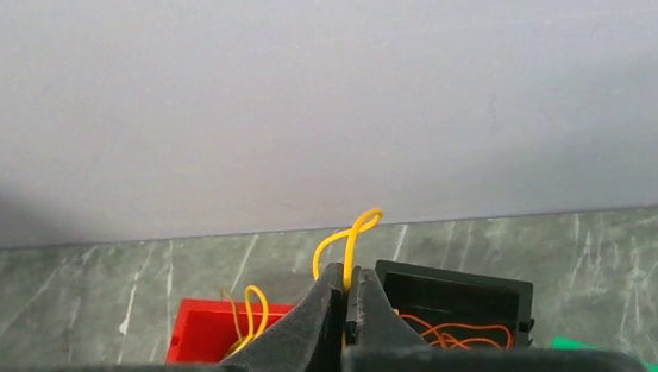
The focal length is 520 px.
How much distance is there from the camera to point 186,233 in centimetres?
54.1

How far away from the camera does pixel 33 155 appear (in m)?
0.438

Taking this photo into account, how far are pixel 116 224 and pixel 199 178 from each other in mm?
133

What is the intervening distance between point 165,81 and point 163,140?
0.070 meters

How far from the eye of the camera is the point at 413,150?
0.407 metres

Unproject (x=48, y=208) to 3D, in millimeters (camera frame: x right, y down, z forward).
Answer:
(-265, 22, 510)

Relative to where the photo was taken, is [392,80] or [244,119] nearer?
[392,80]

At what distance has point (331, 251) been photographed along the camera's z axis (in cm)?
50.0

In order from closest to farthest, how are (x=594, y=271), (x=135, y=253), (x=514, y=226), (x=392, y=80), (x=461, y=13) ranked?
(x=461, y=13)
(x=392, y=80)
(x=594, y=271)
(x=514, y=226)
(x=135, y=253)

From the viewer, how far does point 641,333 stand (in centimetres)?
40.3

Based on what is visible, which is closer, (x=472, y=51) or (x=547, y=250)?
(x=472, y=51)

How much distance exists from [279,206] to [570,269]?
0.272m

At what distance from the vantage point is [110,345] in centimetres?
50.0

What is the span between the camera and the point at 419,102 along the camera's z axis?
0.361 m

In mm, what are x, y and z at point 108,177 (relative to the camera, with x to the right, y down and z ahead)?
(-189, -7, 463)

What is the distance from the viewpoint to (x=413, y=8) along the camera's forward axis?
0.966 feet

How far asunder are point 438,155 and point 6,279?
469 mm
